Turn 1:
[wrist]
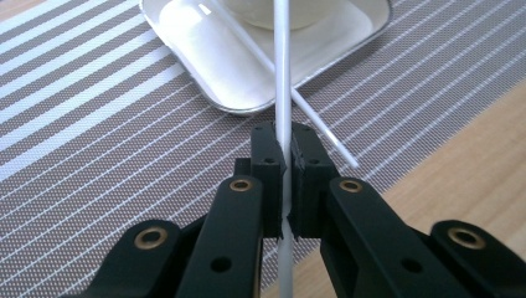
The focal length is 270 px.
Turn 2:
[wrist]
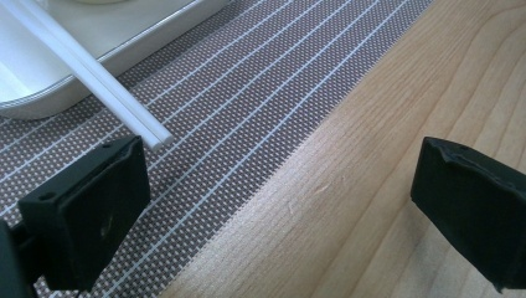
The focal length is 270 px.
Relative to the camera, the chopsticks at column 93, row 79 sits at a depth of 88 millimeters.
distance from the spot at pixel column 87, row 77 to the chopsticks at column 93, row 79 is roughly 4 millimeters
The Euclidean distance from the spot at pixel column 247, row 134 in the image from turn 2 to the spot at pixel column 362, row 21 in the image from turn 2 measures 99 millimeters.
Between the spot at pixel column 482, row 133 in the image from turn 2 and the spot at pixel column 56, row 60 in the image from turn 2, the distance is 205 millimeters.
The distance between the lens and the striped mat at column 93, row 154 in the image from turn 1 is 180 millimeters.
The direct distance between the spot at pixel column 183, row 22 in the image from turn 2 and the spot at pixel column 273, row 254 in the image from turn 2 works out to 114 millimeters.
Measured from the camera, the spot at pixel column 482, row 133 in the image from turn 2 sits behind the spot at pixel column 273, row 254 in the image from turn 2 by 26 millimeters.
